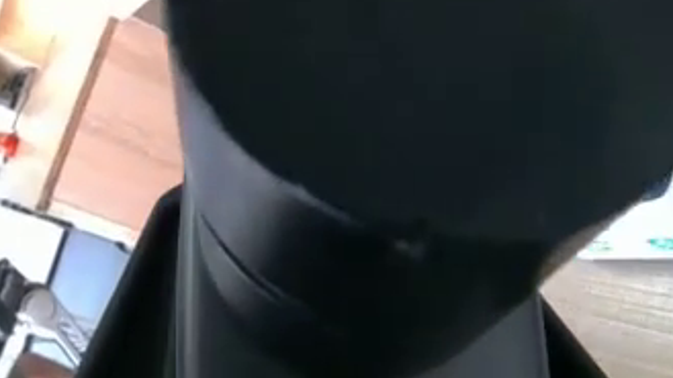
Query: What's the depth of point (74,123) in this frame in centimeters?
Result: About 96.8 centimetres from the camera.
Query: I want to know how far point (577,113) is from point (146,54). I need it in centimeters.
Result: Roughly 106.5 centimetres in a straight line.
Query: the depth at point (584,272) in centimeters?
Result: It's 46.8 centimetres away.
Query: what is the distance from camera to point (612,307) minus the distance to point (577,113)
I need it in centimeters.
Result: Point (612,307) is 39.5 centimetres farther back.
Query: What's the spatial distance between point (279,84) and point (584,272) in centimeters?
Result: roughly 46.0 centimetres
Query: Tell me the distance from the viewpoint to point (146,54). I need it in centimeters.
Result: 104.2 centimetres from the camera.
Query: How much distance separates the camera from point (356,92) in centimeters?
Result: I'd estimate 4.5 centimetres.
